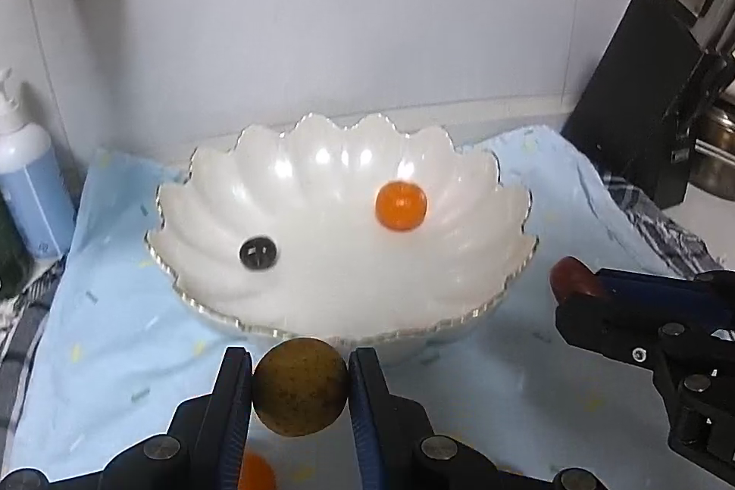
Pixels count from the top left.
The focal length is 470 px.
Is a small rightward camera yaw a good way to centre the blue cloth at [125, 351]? no
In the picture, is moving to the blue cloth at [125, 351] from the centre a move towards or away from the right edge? away from
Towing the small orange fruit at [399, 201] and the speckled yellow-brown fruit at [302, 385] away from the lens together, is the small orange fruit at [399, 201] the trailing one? no
